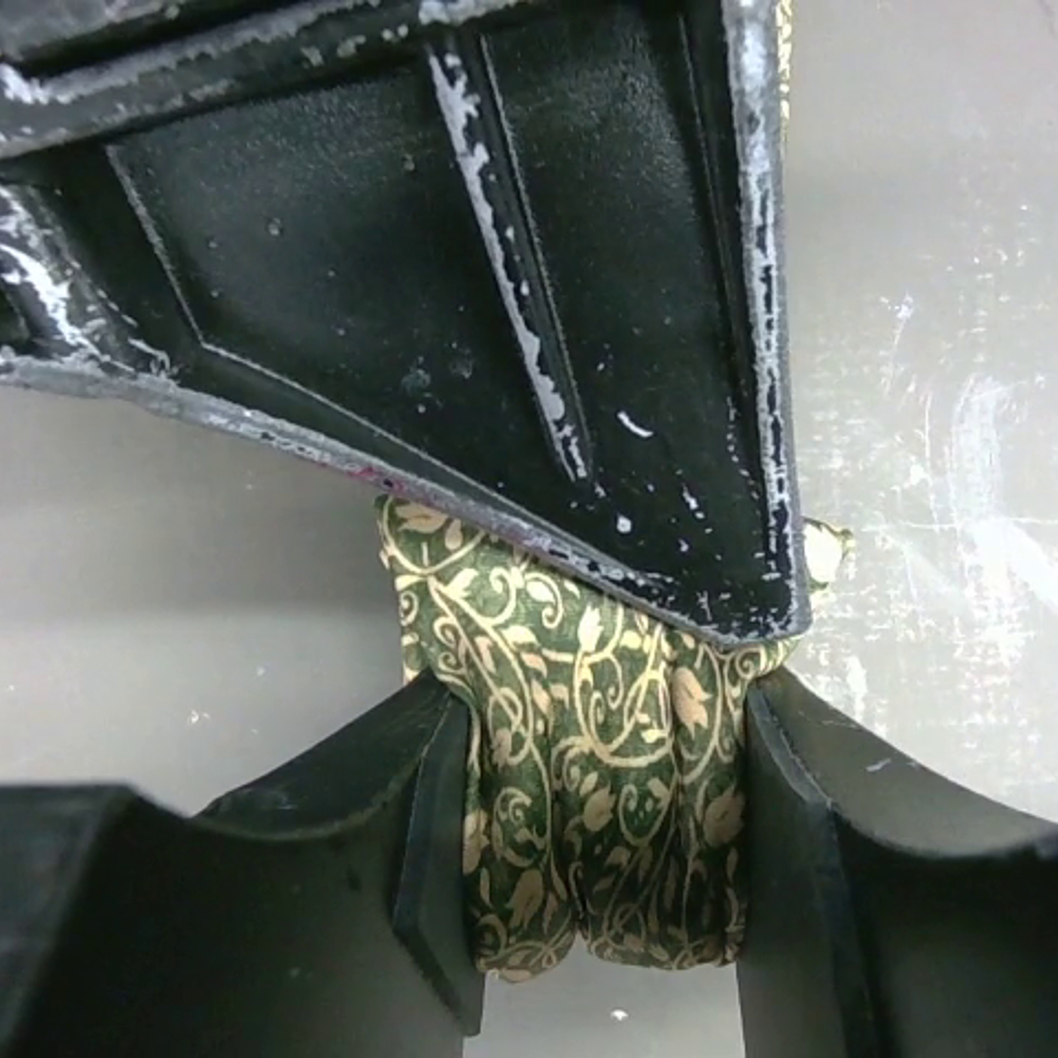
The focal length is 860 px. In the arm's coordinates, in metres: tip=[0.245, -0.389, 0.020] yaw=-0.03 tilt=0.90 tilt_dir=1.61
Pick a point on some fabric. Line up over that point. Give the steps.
Fabric: at (602, 814)
Where the gripper would land: (611, 641)
Offset right in the image ~ 0.003 m
Offset up in the image ~ -0.015 m
Image right, in the arm's axes = (cos(yaw), sin(yaw)) = (cos(-0.03), sin(-0.03)) = (1.000, -0.030)
Image up, in the arm's axes = (-sin(yaw), cos(yaw)) = (0.030, 1.000)
Move = offset right * image right + offset up * image up = 0.003 * (1.000, -0.030) + (-0.015) * (0.030, 1.000) = (0.003, -0.015) m
New position = tip + move = (0.245, -0.389) + (0.003, -0.015) = (0.248, -0.404) m
Distance to move = sqrt(0.003**2 + (-0.015)**2) = 0.015 m
Already lined up (within 0.02 m)? 0.015 < 0.02, so yes
